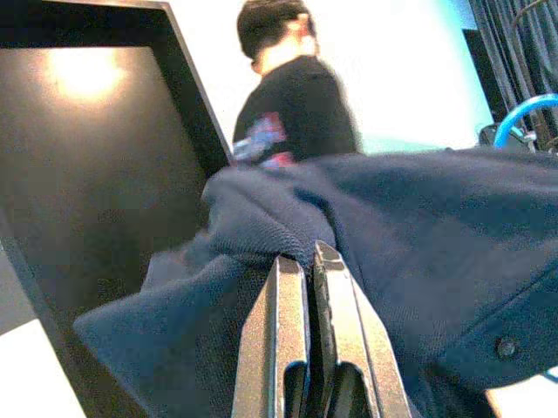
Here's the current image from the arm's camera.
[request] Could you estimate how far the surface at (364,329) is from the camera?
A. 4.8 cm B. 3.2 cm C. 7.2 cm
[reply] C
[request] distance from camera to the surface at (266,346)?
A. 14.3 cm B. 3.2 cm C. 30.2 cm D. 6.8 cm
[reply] D
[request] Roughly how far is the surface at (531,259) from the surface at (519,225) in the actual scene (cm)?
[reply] 1.3 cm
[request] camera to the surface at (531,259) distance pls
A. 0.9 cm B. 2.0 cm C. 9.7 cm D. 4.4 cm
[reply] C
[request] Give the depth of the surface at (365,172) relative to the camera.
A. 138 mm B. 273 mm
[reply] A
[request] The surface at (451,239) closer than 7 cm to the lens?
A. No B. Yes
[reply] A
